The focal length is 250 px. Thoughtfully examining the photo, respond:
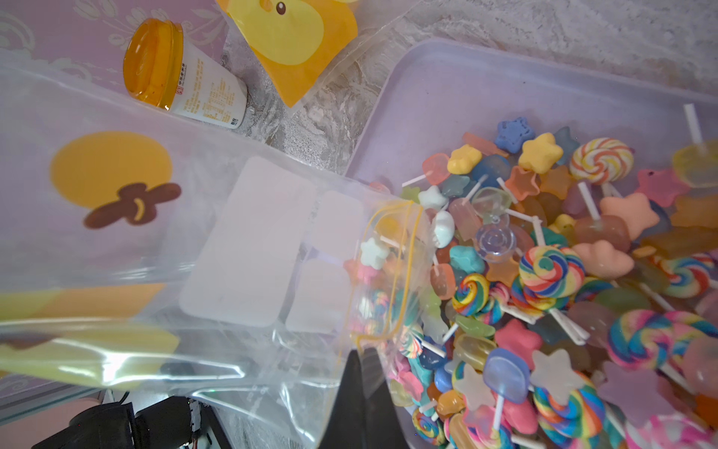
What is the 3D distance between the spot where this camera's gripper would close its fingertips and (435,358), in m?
0.100

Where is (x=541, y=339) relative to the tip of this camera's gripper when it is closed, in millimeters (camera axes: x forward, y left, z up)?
(35, -94, -7)

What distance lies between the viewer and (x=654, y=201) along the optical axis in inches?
5.46

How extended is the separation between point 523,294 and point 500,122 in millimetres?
112

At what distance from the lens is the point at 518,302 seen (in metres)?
0.138

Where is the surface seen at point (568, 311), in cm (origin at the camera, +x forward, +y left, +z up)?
(12.9, -10.7, -4.4)

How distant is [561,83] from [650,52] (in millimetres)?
44

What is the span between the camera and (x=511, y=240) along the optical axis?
152 millimetres

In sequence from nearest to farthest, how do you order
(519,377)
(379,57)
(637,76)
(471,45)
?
(519,377), (637,76), (471,45), (379,57)

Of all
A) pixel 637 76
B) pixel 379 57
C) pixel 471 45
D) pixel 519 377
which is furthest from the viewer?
pixel 379 57

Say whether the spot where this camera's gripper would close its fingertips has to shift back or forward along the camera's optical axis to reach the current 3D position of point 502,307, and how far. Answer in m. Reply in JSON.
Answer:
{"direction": "forward", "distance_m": 0.047}

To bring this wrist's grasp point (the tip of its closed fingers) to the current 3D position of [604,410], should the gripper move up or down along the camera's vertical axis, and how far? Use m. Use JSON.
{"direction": "down", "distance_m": 0.027}

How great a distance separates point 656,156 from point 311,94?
0.950ft

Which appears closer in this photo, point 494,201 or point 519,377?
point 519,377

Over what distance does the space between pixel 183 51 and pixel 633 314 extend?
0.409 metres

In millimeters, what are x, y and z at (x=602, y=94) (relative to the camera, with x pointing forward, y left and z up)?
(155, -150, 72)

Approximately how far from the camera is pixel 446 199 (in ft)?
0.632

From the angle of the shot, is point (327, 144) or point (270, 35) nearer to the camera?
point (270, 35)

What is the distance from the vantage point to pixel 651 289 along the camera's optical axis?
0.421 feet

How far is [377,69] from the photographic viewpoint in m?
0.249

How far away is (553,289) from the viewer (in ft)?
0.414

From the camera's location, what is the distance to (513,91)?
182 millimetres

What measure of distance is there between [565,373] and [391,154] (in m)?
0.180

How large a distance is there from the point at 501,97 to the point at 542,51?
0.119 ft

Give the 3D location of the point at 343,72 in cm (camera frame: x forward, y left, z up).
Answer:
(27.0, 1.7, 14.8)

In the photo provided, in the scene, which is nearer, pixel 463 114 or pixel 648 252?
pixel 648 252

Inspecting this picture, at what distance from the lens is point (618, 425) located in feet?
0.349
